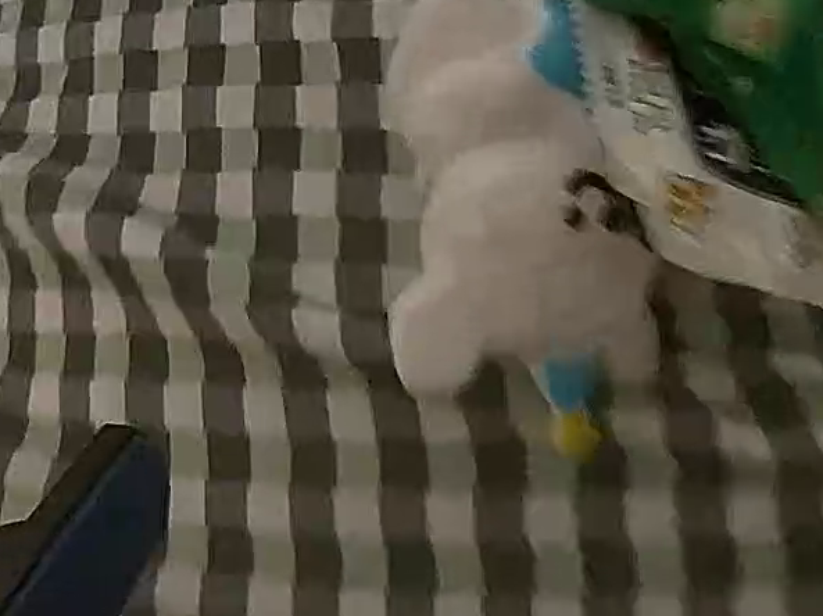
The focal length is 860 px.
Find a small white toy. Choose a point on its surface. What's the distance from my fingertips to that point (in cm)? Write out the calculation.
Where the fingertips would meet: at (517, 415), depth ≈ 13.1 cm
Small white toy: at (537, 260), depth ≈ 12.8 cm
Forward = object depth - fingertip depth = 12.8 - 13.1 = -0.3 cm
Right of the fingertips ≈ 0.3 cm
Down from the fingertips ≈ -2.5 cm
Distance = sqrt(forward^2 + right^2 + down^2) = sqrt((-0.3)^2 + 0.3^2 + (-2.5)^2) = 2.5 cm
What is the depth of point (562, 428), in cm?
14.1
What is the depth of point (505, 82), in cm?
13.0
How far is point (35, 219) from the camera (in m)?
0.176
